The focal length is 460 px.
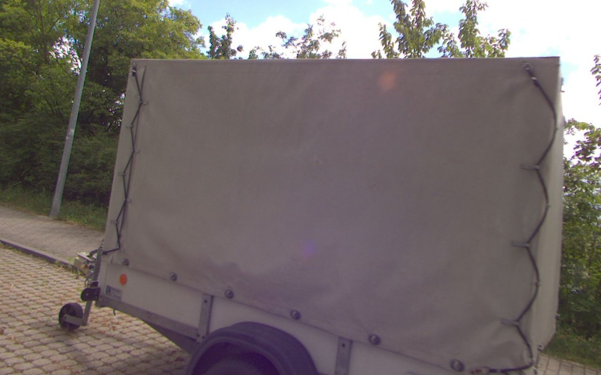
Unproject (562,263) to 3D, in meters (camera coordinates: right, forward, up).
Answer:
(1.53, 2.61, -0.43)

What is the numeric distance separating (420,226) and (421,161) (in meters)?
0.28

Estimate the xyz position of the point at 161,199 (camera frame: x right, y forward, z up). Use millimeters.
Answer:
(-817, 2775, -67)

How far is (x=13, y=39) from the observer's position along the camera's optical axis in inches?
502

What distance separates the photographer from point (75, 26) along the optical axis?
1256cm

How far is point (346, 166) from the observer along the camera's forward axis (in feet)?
7.10

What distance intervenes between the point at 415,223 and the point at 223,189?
1113mm

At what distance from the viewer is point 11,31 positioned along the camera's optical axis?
48.5 feet

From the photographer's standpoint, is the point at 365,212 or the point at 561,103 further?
the point at 365,212

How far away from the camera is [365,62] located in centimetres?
219

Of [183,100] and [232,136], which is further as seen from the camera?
[183,100]

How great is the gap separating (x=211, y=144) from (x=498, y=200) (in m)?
1.59

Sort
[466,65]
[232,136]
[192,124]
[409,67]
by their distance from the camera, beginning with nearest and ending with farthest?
[466,65], [409,67], [232,136], [192,124]

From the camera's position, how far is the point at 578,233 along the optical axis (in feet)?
20.4

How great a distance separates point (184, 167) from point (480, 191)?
1686 mm

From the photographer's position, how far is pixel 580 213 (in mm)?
5830

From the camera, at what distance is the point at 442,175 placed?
1.94 metres

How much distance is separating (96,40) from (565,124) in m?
11.5

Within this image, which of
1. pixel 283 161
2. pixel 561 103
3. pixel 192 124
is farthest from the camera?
pixel 192 124

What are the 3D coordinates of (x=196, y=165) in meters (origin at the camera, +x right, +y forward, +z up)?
(-0.59, 2.69, 0.12)

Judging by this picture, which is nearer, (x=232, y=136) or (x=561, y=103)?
(x=561, y=103)

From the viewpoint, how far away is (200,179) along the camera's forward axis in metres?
2.68

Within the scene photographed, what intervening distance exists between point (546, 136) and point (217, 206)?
1.67 m
